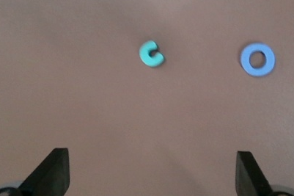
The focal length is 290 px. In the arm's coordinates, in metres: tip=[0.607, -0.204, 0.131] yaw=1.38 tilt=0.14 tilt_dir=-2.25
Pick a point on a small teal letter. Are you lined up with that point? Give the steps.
Small teal letter: at (151, 53)
Where the gripper would land: (177, 111)
Gap right in the image ≈ -0.026 m
Gap up in the image ≈ 0.062 m
Image right, in the arm's axes = (cos(yaw), sin(yaw)) = (cos(1.38), sin(1.38)) = (0.190, 0.982)
Image up, in the arm's axes = (-sin(yaw), cos(yaw)) = (-0.982, 0.190)
Move = gap right × image right + gap up × image up = -0.026 × (0.190, 0.982) + 0.062 × (-0.982, 0.190) = (-0.066, -0.014) m
Target = tip + move = (0.607, -0.204) + (-0.066, -0.014) = (0.541, -0.218) m
Distance to move = √((-0.066)² + (-0.014)²) = 0.067 m
Lined up (within 0.02 m)? 0.067 ≥ 0.02, so no
